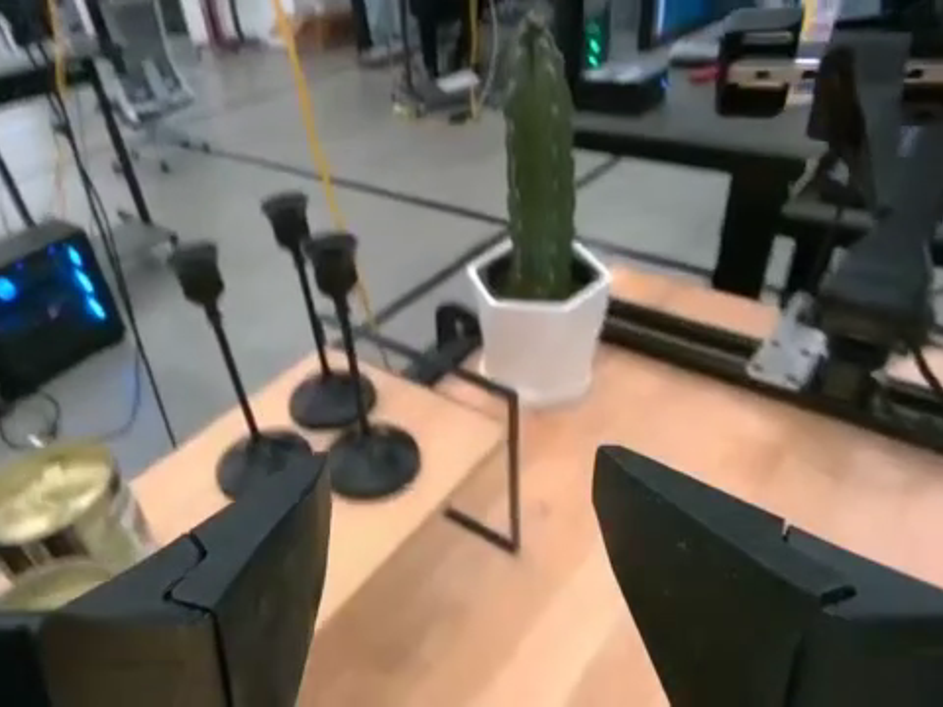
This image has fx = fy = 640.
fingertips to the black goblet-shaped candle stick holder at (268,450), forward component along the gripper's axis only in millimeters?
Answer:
296 mm
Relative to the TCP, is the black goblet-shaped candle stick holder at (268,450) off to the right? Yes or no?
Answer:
No
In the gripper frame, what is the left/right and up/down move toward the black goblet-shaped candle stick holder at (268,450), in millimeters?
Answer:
Left 101 mm; down 154 mm
